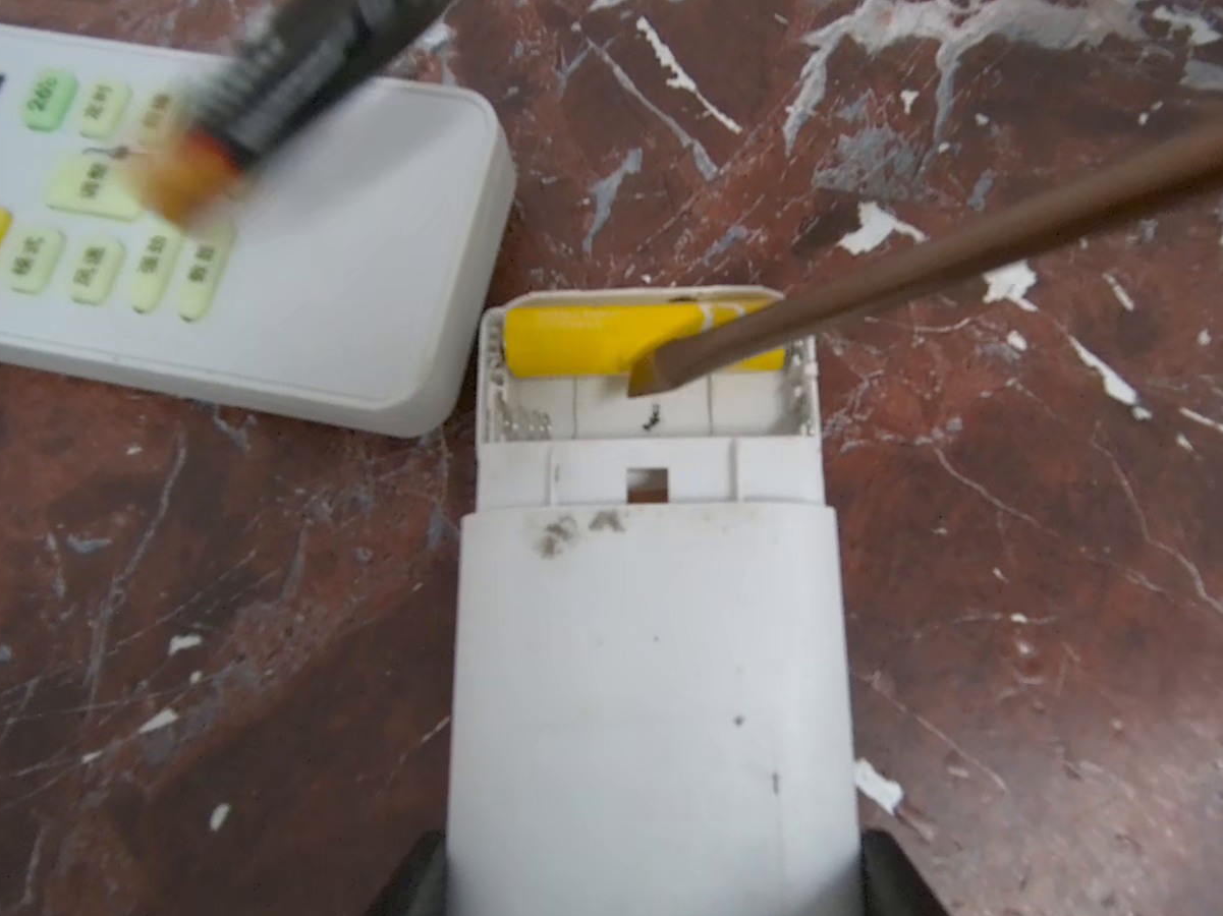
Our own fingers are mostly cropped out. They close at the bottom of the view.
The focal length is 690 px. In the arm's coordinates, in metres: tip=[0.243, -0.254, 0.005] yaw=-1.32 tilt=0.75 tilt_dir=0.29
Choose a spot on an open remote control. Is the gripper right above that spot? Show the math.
Open remote control: pixel (646, 683)
Where the gripper would land: (659, 881)
Offset right in the picture ≈ -0.001 m
Offset up in the picture ≈ 0.024 m
Picture right, in the arm's axes = (cos(yaw), sin(yaw)) = (cos(-1.32), sin(-1.32)) = (0.248, -0.969)
Picture up, in the arm's axes = (-sin(yaw), cos(yaw)) = (0.969, 0.248)
Move = offset right · picture right + offset up · picture up = -0.001 · (0.248, -0.969) + 0.024 · (0.969, 0.248) = (0.023, 0.007) m
New position = tip + move = (0.243, -0.254) + (0.023, 0.007) = (0.266, -0.247) m
Distance to move = √(0.023² + 0.007²) = 0.024 m
Lined up (within 0.02 m)? 0.024 ≥ 0.02, so no
